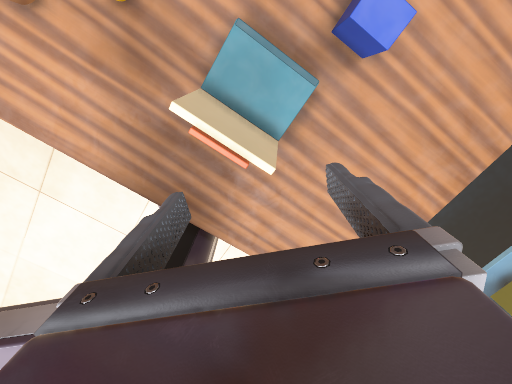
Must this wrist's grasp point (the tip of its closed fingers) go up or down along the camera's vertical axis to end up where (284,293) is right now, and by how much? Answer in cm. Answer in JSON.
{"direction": "down", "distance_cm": 2.5}

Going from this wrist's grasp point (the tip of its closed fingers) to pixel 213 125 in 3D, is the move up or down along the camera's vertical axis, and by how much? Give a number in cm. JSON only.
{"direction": "up", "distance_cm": 9.9}

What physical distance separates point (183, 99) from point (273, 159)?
16.7cm

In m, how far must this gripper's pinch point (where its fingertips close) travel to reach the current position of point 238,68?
0.332

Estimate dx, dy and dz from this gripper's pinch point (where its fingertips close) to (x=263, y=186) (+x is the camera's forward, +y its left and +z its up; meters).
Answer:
(0.380, -0.018, 0.013)

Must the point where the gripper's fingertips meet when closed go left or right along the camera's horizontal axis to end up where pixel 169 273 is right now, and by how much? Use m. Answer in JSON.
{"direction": "left", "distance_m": 0.027}

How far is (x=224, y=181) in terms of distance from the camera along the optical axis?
56.2 cm

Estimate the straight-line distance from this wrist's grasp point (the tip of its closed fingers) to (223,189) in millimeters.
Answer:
392

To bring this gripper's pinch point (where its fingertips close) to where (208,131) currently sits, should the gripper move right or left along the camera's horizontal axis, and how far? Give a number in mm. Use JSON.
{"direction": "left", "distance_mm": 70}

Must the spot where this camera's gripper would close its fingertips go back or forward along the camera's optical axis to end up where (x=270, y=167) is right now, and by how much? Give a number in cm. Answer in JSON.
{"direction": "forward", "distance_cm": 18.2}

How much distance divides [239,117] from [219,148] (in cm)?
12.7

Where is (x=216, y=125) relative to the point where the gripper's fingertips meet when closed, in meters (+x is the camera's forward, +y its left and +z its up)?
(0.173, 0.059, 0.101)

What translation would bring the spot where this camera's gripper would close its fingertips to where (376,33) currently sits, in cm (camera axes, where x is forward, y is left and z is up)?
(17.4, -18.4, 24.1)

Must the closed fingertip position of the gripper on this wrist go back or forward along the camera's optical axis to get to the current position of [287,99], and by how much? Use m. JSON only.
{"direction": "forward", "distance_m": 0.263}

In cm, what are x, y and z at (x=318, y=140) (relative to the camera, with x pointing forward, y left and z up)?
(52.2, -13.8, 11.4)

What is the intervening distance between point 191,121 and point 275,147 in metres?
0.164

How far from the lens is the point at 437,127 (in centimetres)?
50.8

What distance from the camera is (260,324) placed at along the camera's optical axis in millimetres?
52

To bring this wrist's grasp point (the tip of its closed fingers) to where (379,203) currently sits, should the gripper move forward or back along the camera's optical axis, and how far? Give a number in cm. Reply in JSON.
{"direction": "back", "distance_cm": 7.7}

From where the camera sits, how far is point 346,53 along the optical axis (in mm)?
457
